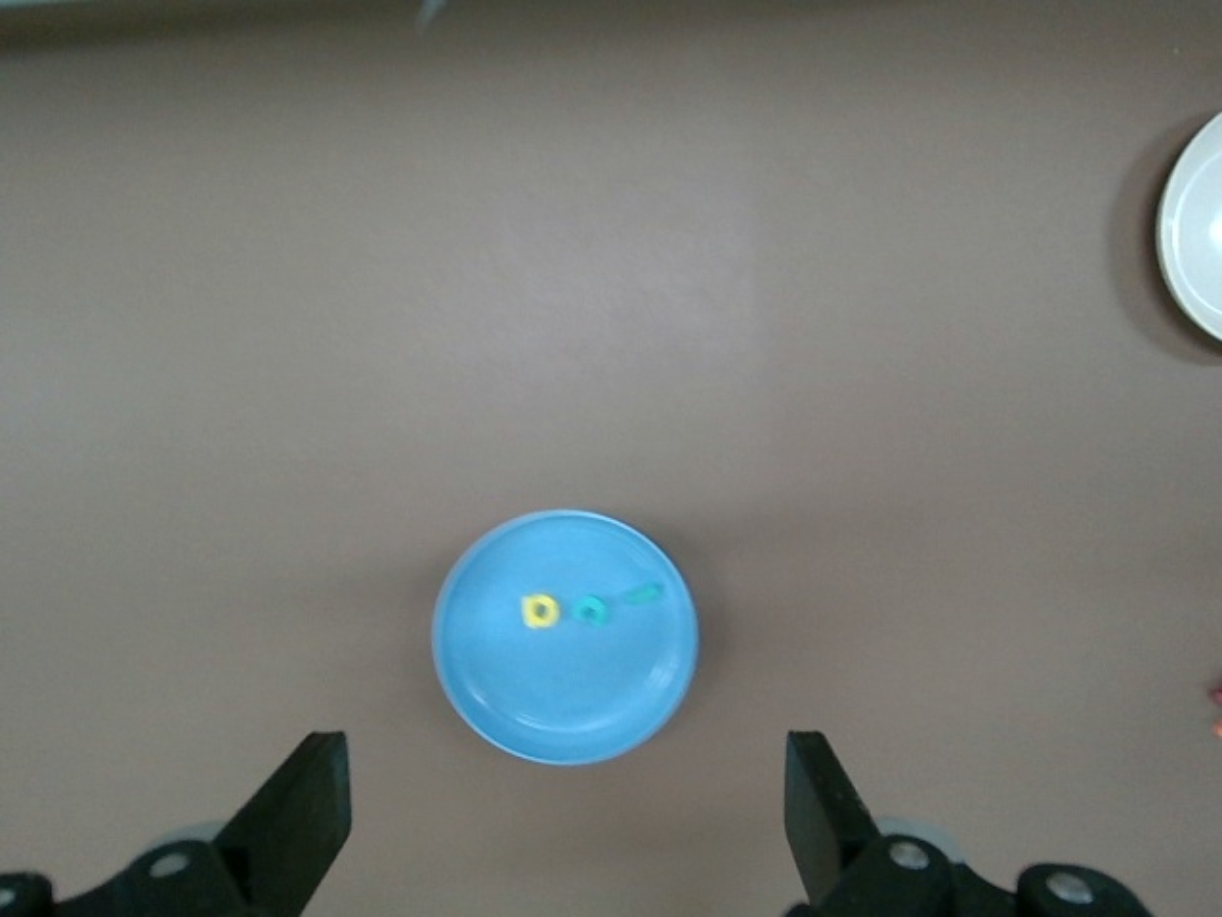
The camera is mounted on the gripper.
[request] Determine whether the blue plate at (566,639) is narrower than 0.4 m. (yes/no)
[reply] Yes
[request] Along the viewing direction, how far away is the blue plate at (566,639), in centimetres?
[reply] 57.8 cm
